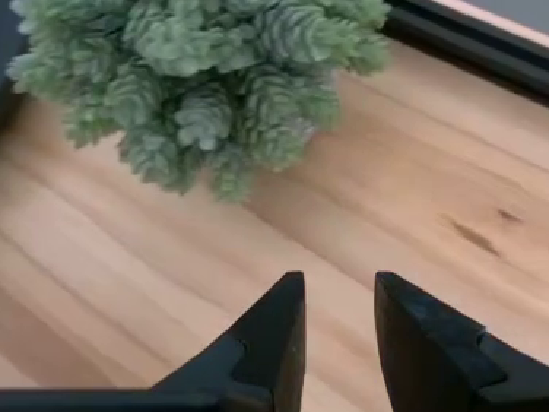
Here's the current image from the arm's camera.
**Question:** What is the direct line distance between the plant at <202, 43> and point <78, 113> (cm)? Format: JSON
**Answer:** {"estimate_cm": 6.7}

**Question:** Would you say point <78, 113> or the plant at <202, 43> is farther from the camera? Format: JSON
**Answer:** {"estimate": "point <78, 113>"}

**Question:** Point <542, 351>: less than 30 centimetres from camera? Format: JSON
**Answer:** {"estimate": true}

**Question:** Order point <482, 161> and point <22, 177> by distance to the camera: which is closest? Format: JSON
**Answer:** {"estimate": "point <482, 161>"}

